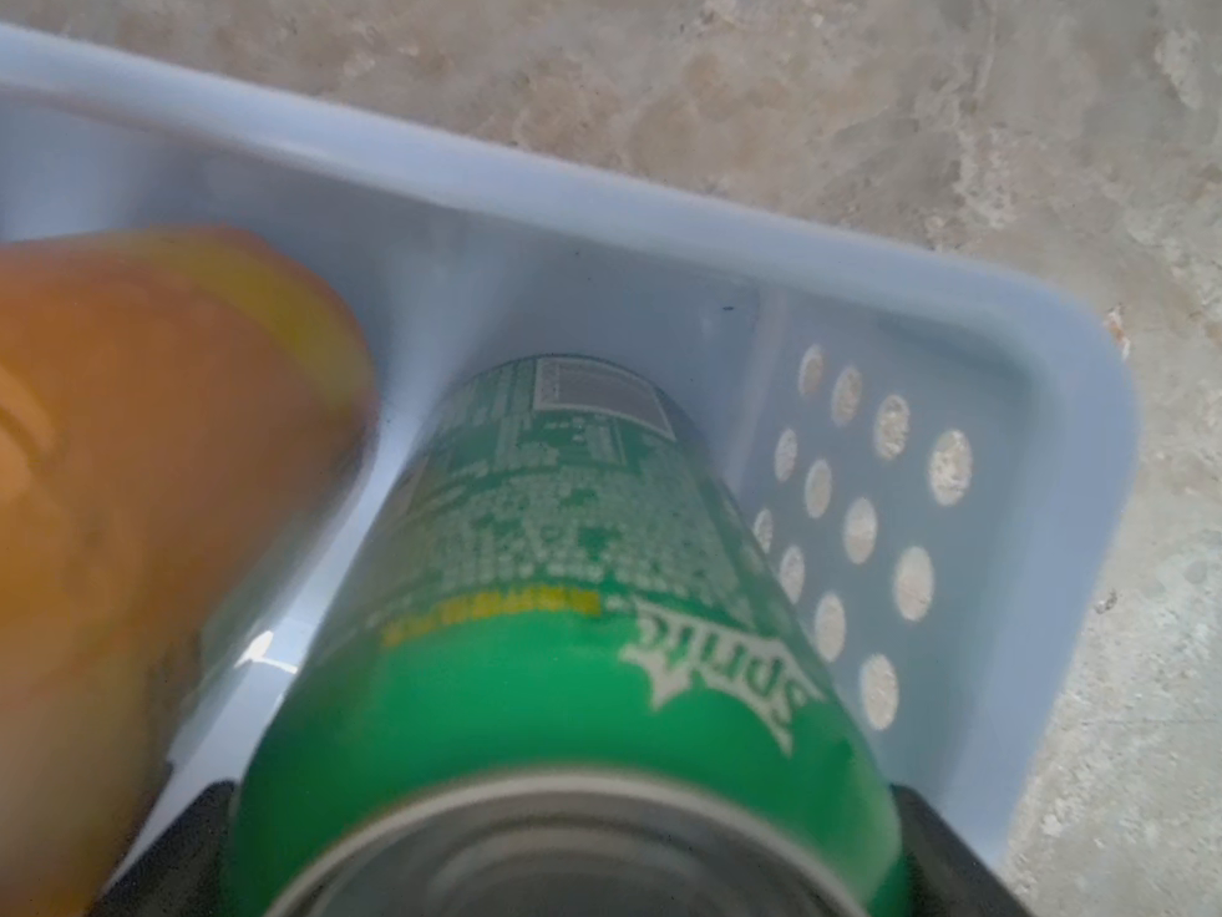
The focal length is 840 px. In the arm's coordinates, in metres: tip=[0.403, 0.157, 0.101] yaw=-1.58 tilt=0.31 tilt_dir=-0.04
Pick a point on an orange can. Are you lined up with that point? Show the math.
Orange can: pixel (35, 435)
Going straight down, the gripper lands at: (552, 529)
Error right in the image ≈ -0.047 m
Error up in the image ≈ 0.046 m
Image right, in the arm's axes = (cos(yaw), sin(yaw)) = (cos(-1.58), sin(-1.58)) = (-0.009, -1.000)
Image up, in the arm's axes = (-sin(yaw), cos(yaw)) = (1.000, -0.009)
Move = error right * image right + error up * image up = -0.047 * (-0.009, -1.000) + 0.046 * (1.000, -0.009) = (0.046, 0.047) m
Goal = tip + move = (0.403, 0.157) + (0.046, 0.047) = (0.449, 0.204) m
Distance to move = sqrt(0.046^2 + 0.047^2) = 0.066 m
Lined up (within 0.02 m)? 0.066 >= 0.02, so no
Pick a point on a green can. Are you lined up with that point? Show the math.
Green can: pixel (567, 830)
Going straight down, the gripper lands at: (552, 529)
Error right in the image ≈ 0.001 m
Error up in the image ≈ 0.021 m, ignoring height (the point only appears below the landing spot because of the viewpoint)
Image right, in the arm's axes = (cos(yaw), sin(yaw)) = (cos(-1.58), sin(-1.58)) = (-0.009, -1.000)
Image up, in the arm's axes = (-sin(yaw), cos(yaw)) = (1.000, -0.009)
Move = error right * image right + error up * image up = 0.001 * (-0.009, -1.000) + 0.021 * (1.000, -0.009) = (0.021, -0.001) m
Goal = tip + move = (0.403, 0.157) + (0.021, -0.001) = (0.424, 0.156) m
Distance to move = sqrt(0.021^2 + (-0.001)^2) = 0.021 m
Lined up (within 0.02 m)? 0.021 >= 0.02, so no
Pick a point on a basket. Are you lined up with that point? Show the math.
Basket: pixel (875, 440)
Going straight down, the gripper lands at: (552, 529)
Error right in the image ≈ 0.048 m
Error up in the image ≈ 0.033 m
Image right, in the arm's axes = (cos(yaw), sin(yaw)) = (cos(-1.58), sin(-1.58)) = (-0.009, -1.000)
Image up, in the arm's axes = (-sin(yaw), cos(yaw)) = (1.000, -0.009)
Move = error right * image right + error up * image up = 0.048 * (-0.009, -1.000) + 0.033 * (1.000, -0.009) = (0.033, -0.048) m
Goal = tip + move = (0.403, 0.157) + (0.033, -0.048) = (0.436, 0.109) m
Distance to move = sqrt(0.033^2 + (-0.048)^2) = 0.058 m
Lined up (within 0.02 m)? 0.058 >= 0.02, so no
